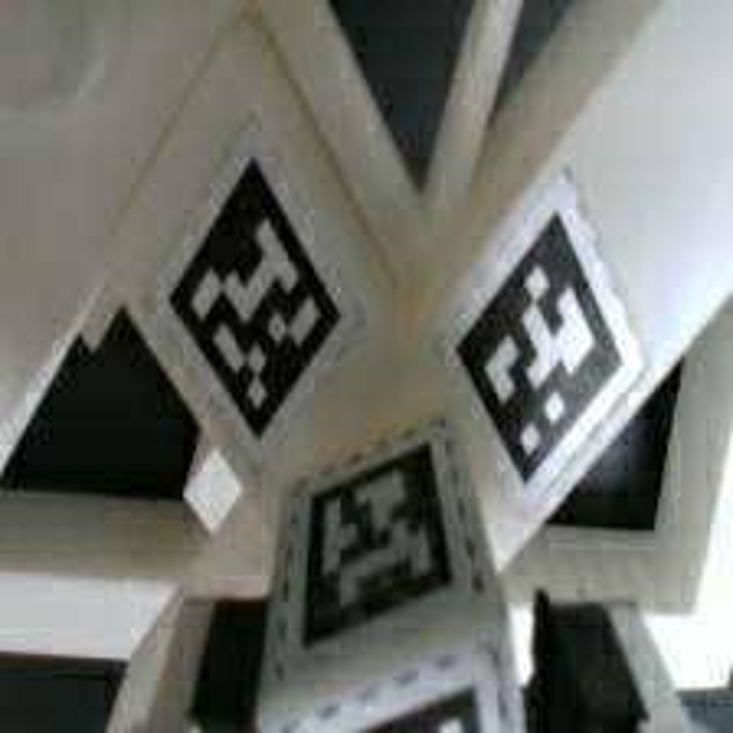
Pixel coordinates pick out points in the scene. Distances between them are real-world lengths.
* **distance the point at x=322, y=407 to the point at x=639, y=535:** 17.0 cm
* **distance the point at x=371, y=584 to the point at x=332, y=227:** 3.4 cm
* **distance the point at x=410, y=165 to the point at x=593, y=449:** 10.2 cm
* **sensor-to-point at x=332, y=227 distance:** 8.5 cm
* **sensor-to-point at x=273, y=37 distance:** 8.4 cm
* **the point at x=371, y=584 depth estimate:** 7.0 cm
